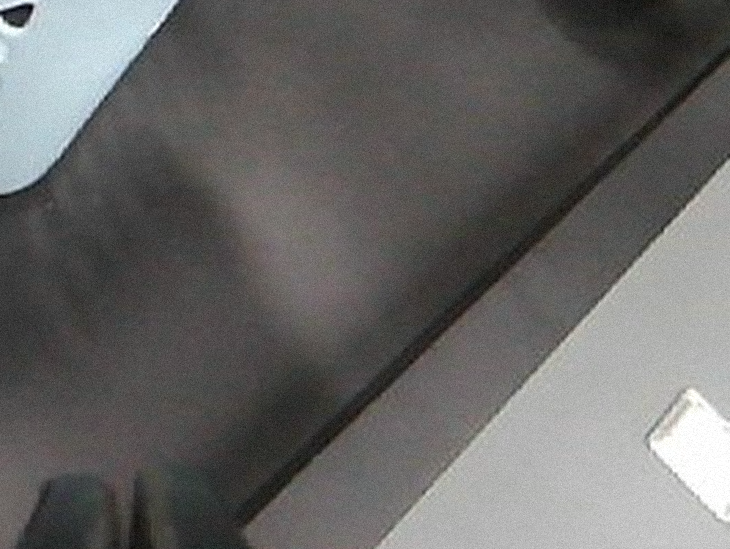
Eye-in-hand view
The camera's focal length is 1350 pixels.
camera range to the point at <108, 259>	409 millimeters.
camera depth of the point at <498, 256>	499 millimeters.
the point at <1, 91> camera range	344 millimeters.
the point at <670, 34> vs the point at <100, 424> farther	The point at <670, 34>.
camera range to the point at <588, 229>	422 millimeters.
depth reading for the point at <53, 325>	385 millimeters.
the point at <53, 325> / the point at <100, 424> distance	33 millimeters.
